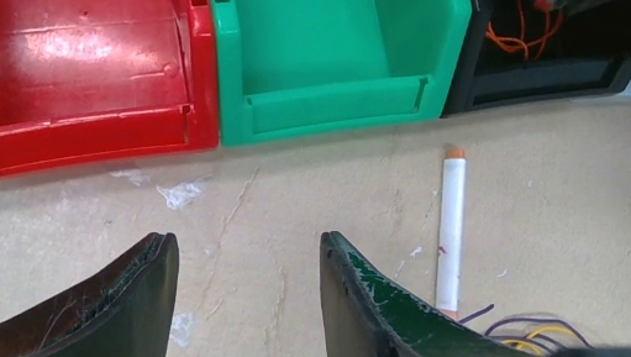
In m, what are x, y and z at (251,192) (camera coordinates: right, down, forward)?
(-0.036, 0.007, 0.294)

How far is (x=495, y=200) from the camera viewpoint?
33.0 centimetres

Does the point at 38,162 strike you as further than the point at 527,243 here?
No

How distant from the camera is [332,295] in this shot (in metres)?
0.119

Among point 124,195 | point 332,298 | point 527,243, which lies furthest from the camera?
point 527,243

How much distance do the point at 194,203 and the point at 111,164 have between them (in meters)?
0.049

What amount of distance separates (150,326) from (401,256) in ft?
0.711

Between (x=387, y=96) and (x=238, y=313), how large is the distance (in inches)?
5.43

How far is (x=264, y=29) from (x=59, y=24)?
11.4cm

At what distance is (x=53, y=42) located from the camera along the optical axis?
275mm

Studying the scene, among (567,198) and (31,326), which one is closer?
(31,326)

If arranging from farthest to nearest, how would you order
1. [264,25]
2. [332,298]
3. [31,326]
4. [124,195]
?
[264,25]
[124,195]
[332,298]
[31,326]

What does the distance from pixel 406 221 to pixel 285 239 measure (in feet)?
0.237

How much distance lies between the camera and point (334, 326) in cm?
11.5

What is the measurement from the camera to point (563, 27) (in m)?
0.345

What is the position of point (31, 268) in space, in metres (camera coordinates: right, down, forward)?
(-0.145, 0.046, 0.261)

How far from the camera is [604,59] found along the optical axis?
309 mm

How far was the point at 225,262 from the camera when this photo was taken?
0.937ft

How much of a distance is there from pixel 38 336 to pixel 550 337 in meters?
0.317

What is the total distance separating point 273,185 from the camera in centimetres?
29.7

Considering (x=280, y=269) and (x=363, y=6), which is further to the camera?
(x=363, y=6)

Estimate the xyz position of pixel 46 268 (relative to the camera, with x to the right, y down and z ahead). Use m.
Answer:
(-0.138, 0.046, 0.263)

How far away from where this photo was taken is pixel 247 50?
0.985 feet
